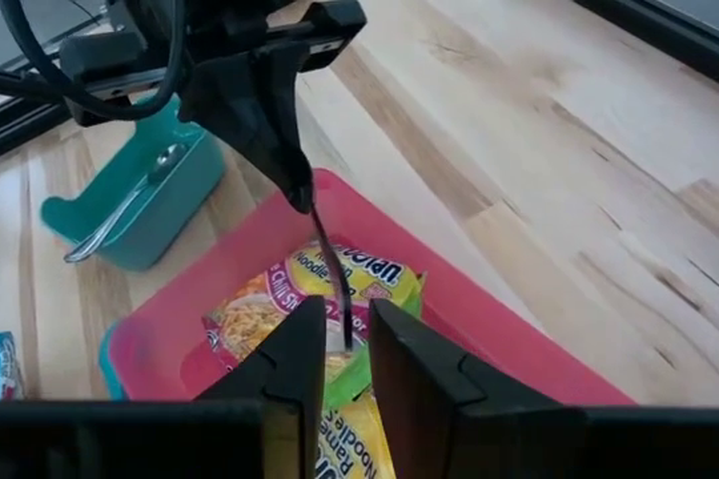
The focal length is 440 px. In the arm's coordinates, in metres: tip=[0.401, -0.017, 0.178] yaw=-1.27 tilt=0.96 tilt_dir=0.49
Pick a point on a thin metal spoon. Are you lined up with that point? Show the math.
Thin metal spoon: at (84, 250)
Spot straight below the gripper: (407, 436)
Offset right in the image ≈ -0.215 m
Offset up in the image ≈ 0.125 m
Image right, in the arm's axes = (cos(yaw), sin(yaw)) = (cos(-1.27), sin(-1.27)) = (0.296, -0.955)
Image up, in the arm's axes = (-sin(yaw), cos(yaw)) = (0.955, 0.296)
Move = offset right × image right + offset up × image up = -0.215 × (0.296, -0.955) + 0.125 × (0.955, 0.296) = (0.056, 0.242) m
Target = tip + move = (0.401, -0.017) + (0.056, 0.242) = (0.457, 0.225) m
Length of the move = √(0.056² + 0.242²) = 0.248 m
Lined up (within 0.02 m)? 0.248 ≥ 0.02, so no
